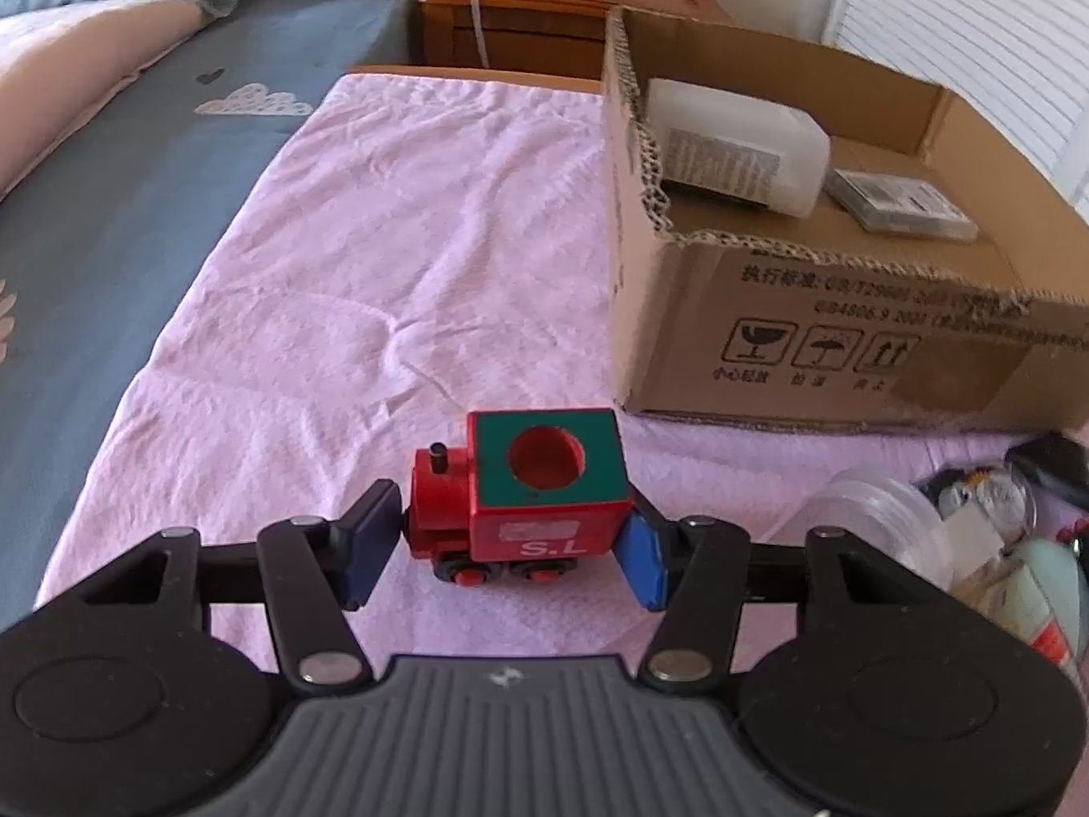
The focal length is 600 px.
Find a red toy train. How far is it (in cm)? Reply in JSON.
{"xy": [536, 494], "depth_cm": 11.9}
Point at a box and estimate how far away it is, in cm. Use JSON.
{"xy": [753, 317], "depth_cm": 15.5}
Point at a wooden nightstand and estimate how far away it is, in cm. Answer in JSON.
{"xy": [545, 14], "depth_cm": 74.2}
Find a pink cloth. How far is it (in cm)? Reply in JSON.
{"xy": [412, 267], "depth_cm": 23.9}
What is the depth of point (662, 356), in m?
0.170
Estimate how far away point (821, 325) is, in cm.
15.4
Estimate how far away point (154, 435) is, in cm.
17.9
